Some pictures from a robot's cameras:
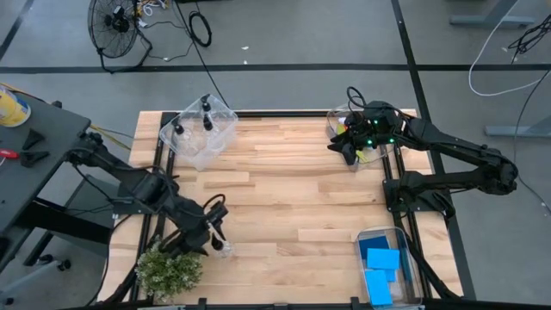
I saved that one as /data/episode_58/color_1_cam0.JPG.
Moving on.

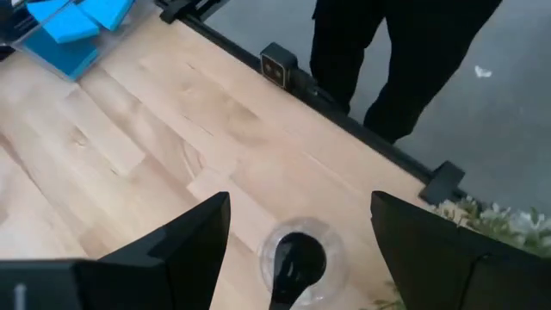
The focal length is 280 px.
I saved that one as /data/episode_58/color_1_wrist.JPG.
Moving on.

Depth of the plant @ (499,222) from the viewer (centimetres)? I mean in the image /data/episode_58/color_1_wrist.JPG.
About 30.2cm
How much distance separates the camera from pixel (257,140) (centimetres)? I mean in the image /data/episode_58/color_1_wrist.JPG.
About 38.5cm
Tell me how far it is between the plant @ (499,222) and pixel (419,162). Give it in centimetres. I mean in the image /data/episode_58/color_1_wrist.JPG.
About 10.3cm
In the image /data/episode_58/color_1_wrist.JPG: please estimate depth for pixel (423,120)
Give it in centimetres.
About 38.0cm
